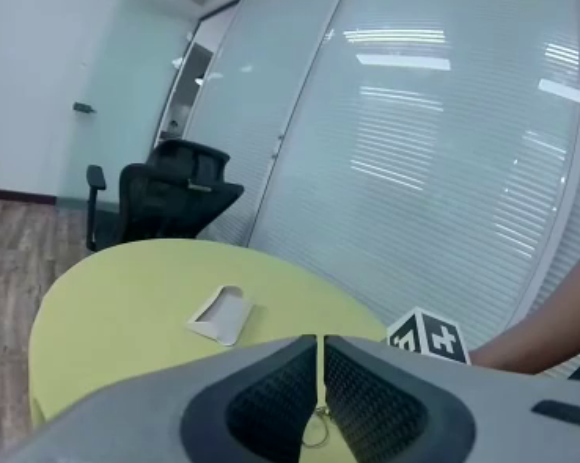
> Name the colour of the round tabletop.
The round tabletop is yellow-green.
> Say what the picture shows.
A gripper's view shows a round table with a pale, flat item on it, an empty chair behind it, and a person's arm beside a cube with black and white markings.
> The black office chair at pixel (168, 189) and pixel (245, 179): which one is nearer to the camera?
black office chair at pixel (168, 189)
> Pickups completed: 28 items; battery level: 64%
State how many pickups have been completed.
28 items
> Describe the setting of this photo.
It is an indoor office space with glass partitions and a wood-look floor.
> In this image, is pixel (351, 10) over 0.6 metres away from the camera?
yes
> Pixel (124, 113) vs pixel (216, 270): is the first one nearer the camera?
no
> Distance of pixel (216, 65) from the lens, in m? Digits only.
1.60
